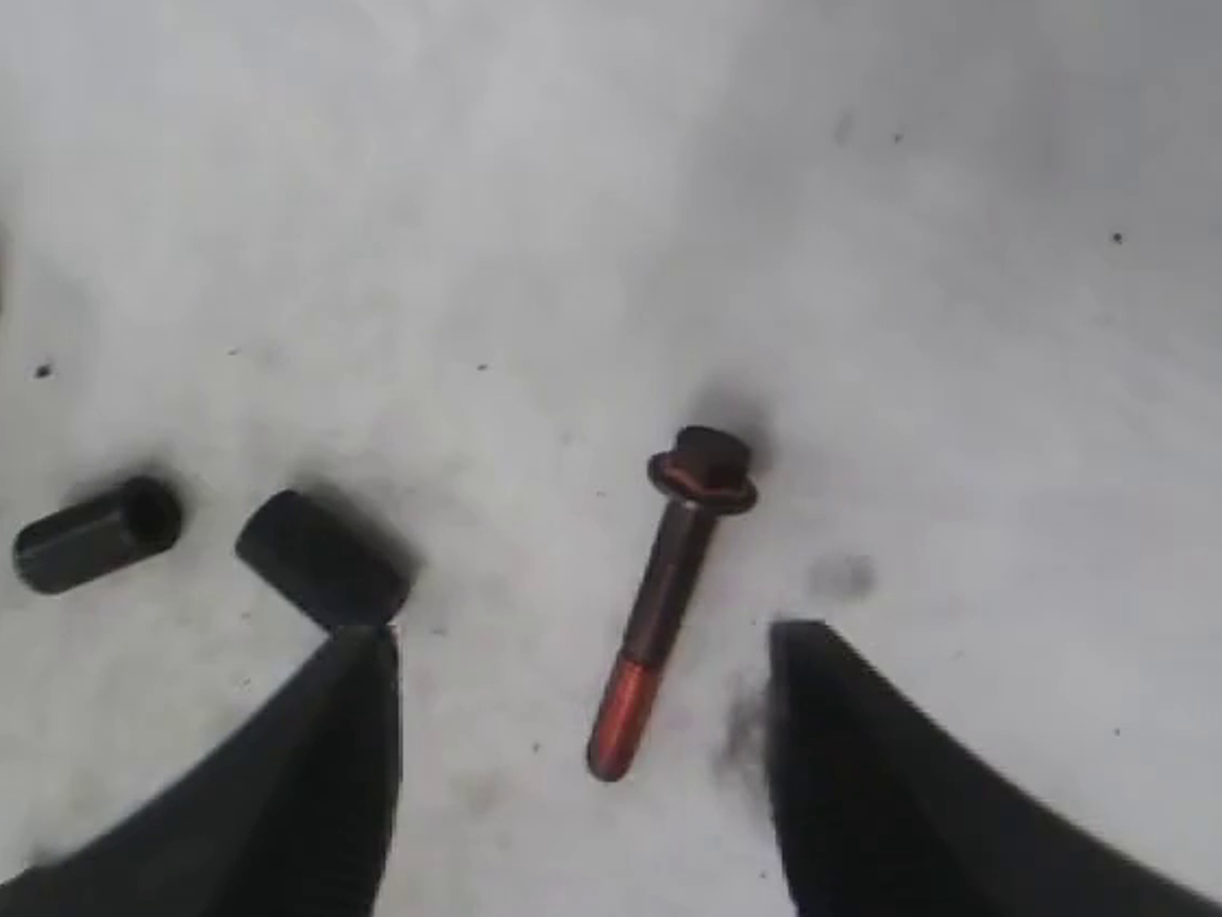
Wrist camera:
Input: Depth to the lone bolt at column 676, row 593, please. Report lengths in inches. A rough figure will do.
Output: 8 inches
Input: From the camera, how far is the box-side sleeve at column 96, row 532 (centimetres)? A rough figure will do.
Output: 22 centimetres
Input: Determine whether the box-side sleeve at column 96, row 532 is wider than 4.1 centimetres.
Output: nope
